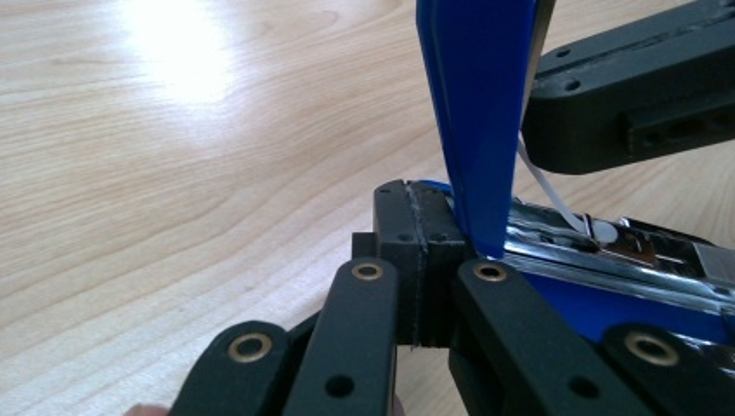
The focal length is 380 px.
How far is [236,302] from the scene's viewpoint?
0.115 m

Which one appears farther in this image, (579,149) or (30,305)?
(30,305)

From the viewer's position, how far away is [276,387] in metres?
0.038

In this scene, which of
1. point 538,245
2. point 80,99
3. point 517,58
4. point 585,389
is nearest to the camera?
point 585,389

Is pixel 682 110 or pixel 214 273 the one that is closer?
pixel 682 110

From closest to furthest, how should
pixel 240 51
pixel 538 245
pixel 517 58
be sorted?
pixel 517 58, pixel 538 245, pixel 240 51

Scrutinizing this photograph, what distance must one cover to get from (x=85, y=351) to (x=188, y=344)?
0.025m

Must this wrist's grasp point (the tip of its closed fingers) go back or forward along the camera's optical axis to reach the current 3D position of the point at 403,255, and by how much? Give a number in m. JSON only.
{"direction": "back", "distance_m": 0.052}

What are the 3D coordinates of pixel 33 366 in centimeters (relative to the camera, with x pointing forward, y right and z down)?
(9.6, -8.6, 4.1)

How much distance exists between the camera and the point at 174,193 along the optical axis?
132 mm

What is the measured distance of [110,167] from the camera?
0.437 ft

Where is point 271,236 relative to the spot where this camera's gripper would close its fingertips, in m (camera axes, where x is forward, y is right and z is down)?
(0.016, -0.043, 0.002)

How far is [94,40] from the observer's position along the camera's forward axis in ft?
0.551

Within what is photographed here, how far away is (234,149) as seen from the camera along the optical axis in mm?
148

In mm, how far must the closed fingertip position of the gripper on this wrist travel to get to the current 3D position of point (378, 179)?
45

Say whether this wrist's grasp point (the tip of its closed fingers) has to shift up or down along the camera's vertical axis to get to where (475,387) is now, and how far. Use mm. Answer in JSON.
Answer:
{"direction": "down", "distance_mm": 17}

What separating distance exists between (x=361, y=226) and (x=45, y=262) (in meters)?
0.098

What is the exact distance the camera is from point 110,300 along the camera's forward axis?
0.356 feet

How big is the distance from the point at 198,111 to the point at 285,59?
0.054 m

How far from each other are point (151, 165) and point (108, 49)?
7.3 cm

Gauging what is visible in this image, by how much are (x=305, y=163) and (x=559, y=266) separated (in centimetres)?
9.7

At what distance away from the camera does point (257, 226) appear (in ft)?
0.431

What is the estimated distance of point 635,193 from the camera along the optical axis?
181 millimetres

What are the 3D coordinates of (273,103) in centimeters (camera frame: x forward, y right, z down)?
(16.7, -4.2, -4.7)

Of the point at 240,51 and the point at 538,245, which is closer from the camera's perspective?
the point at 538,245

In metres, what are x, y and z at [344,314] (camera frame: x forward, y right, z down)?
(0.045, -0.003, 0.013)

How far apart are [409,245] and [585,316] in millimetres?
74
